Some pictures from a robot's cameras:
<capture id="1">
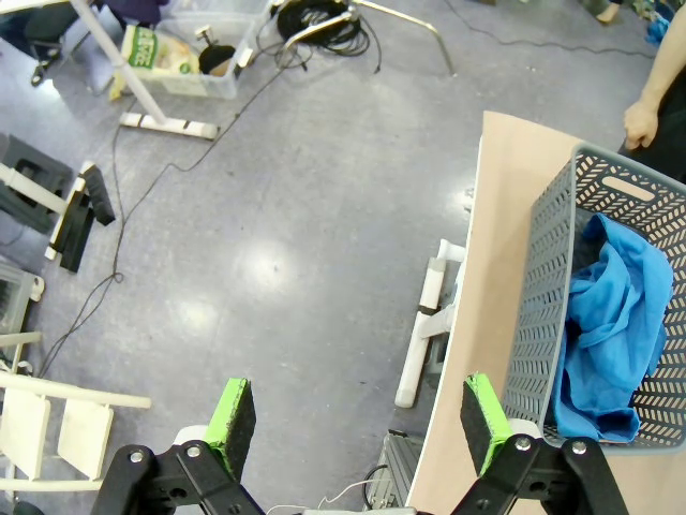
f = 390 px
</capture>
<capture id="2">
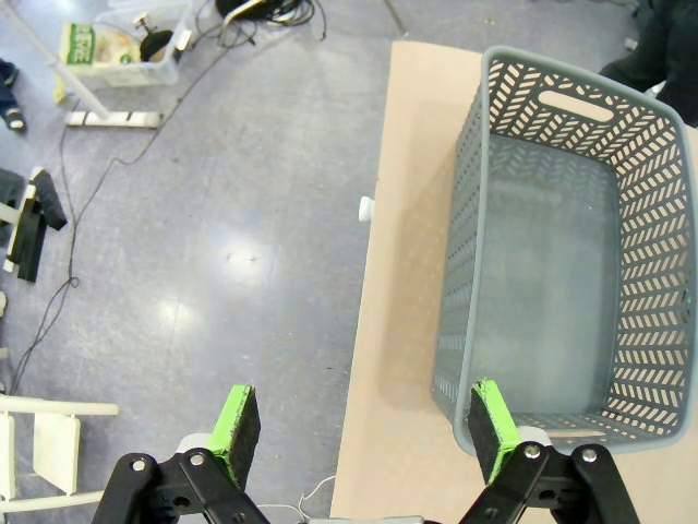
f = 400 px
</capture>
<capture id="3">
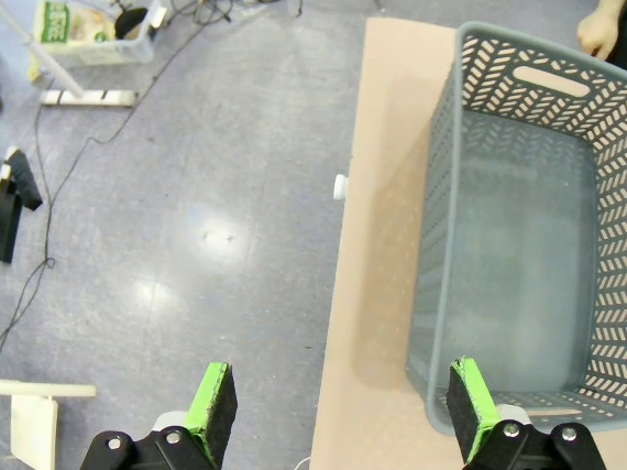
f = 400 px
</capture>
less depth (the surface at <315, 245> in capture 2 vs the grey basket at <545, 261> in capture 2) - The grey basket at <545, 261> in capture 2
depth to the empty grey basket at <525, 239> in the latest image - 0.36 m
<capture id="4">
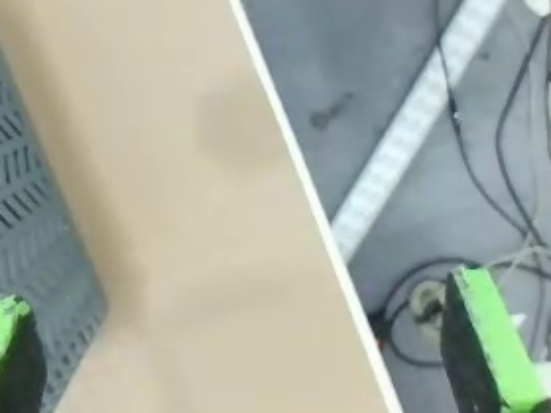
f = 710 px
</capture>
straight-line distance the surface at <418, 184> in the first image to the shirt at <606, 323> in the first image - 1.14 m
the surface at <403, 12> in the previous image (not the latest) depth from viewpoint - 1.41 m
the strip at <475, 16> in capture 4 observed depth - 1.15 m
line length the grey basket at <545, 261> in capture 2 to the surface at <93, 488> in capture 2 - 1.65 m
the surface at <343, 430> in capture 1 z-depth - 1.21 m
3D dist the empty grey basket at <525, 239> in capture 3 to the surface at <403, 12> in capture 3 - 1.39 m
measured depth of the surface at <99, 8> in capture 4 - 0.33 m
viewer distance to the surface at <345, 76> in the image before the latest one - 1.35 m
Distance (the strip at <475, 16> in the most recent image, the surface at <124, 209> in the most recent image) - 0.96 m
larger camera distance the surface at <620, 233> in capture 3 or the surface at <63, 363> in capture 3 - The surface at <63, 363> in capture 3
